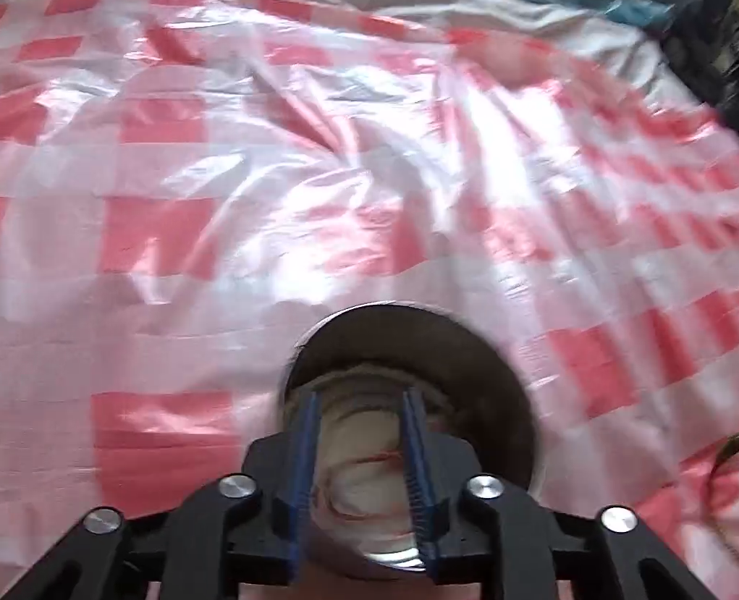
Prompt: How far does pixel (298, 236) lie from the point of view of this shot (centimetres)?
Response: 23 cm.

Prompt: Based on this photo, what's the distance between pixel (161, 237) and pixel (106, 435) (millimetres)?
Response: Just about 99 mm.

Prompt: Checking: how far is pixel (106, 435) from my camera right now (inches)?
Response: 6 in or so.

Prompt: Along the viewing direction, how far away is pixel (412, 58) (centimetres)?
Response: I'd estimate 40 cm.

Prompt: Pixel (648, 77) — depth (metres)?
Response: 0.67 m or so.

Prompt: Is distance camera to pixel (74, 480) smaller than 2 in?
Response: no

